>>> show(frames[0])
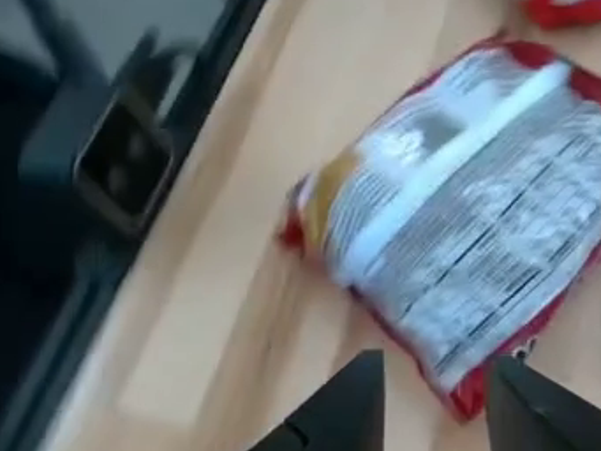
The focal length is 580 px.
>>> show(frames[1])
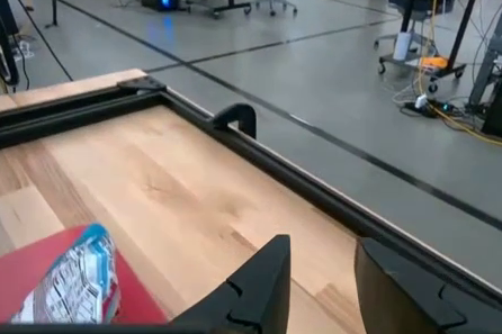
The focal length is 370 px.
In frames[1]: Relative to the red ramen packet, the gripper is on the right.
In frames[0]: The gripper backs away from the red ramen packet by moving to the left.
